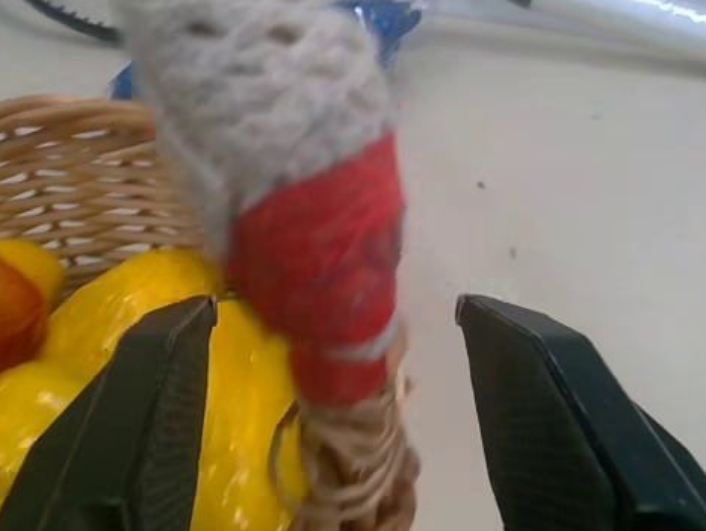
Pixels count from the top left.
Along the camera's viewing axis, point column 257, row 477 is 4.5 in out.
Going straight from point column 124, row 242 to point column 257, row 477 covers 4.8 in.
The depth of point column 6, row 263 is 5.8 in.
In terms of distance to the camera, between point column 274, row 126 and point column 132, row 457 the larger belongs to point column 274, row 126.
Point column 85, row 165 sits 7.5 in from the camera.
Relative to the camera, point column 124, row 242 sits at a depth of 8.1 in.
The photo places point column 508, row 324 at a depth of 3.3 in.
